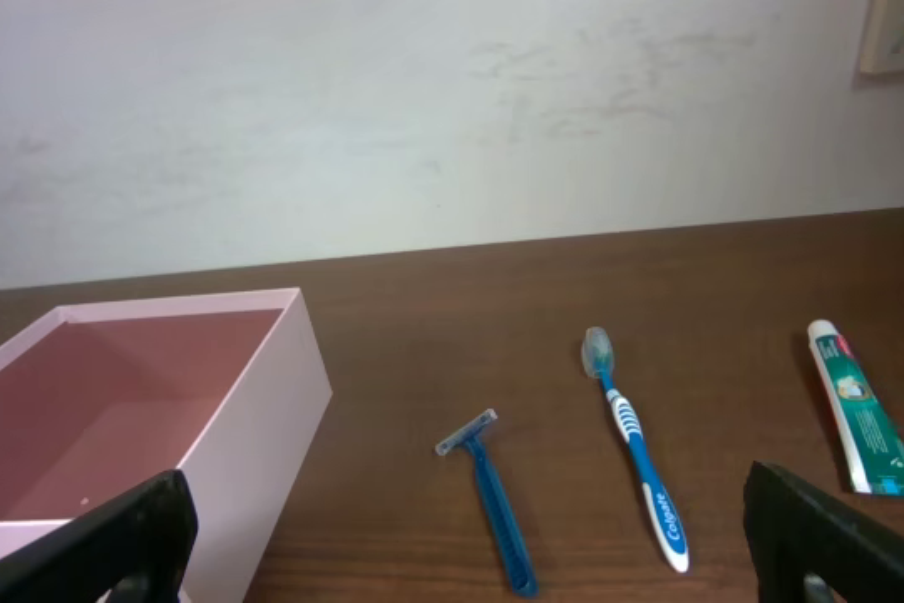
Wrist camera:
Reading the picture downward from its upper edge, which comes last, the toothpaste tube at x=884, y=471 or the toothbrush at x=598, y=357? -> the toothpaste tube
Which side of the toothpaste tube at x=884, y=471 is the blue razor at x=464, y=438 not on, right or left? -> right
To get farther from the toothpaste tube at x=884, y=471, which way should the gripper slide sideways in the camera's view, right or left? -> left
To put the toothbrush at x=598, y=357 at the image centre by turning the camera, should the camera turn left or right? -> right
